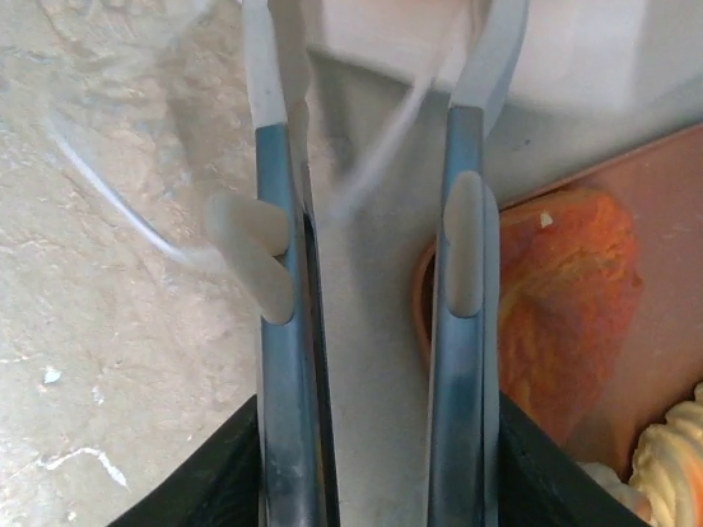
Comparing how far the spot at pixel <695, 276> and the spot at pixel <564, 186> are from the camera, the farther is the spot at pixel <695, 276>.
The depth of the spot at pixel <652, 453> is twenty-six centimetres.
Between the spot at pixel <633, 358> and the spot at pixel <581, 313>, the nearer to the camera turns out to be the spot at pixel <581, 313>.
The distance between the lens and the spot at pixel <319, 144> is twenty centimetres.
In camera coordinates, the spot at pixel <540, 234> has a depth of twenty-one centimetres.
